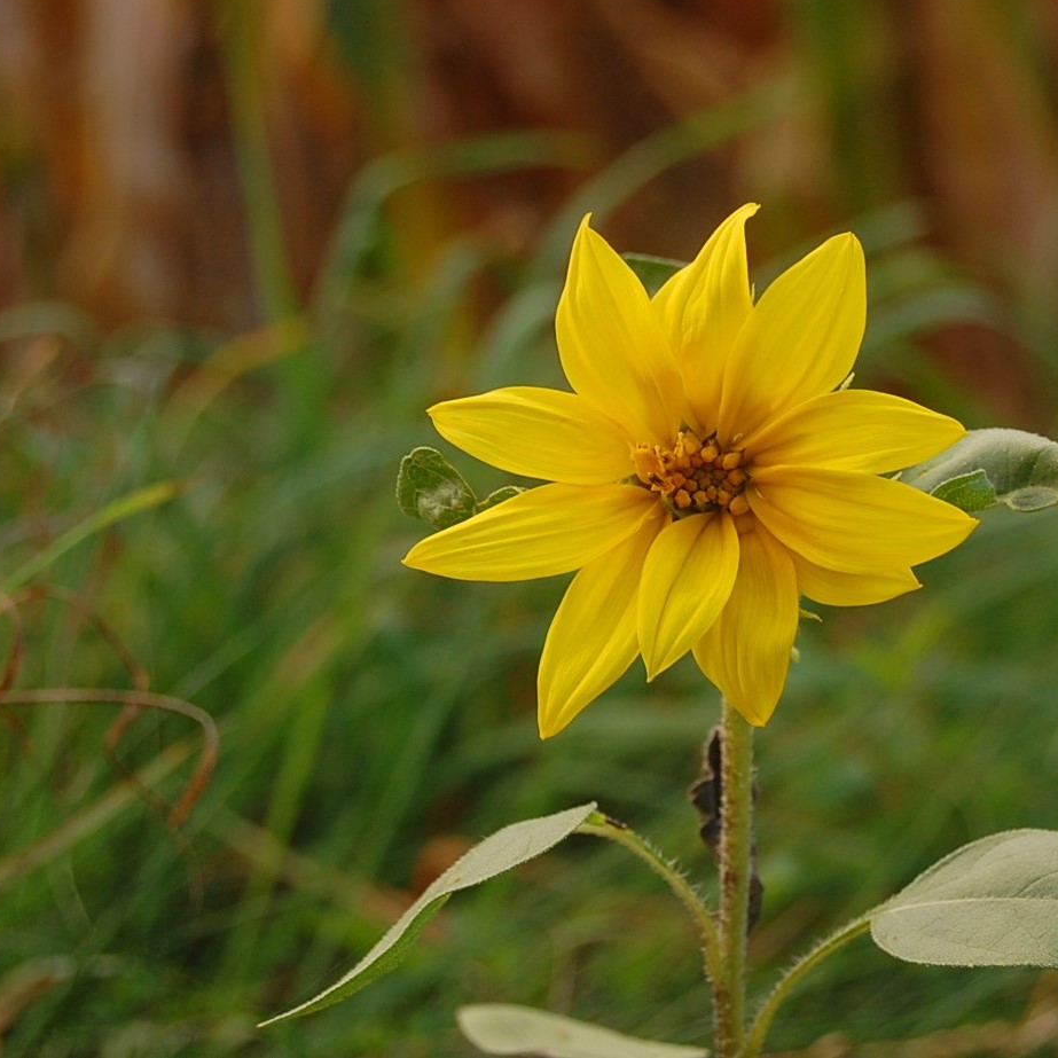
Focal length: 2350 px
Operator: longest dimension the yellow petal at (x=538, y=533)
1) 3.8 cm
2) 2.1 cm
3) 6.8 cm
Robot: 1) 3.8 cm
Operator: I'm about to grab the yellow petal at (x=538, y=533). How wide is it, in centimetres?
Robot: 1.3 cm
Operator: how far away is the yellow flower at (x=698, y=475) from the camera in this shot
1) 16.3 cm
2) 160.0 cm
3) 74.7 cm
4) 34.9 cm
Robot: 4) 34.9 cm
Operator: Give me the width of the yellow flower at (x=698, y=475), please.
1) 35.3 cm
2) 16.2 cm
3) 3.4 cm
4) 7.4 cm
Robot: 4) 7.4 cm
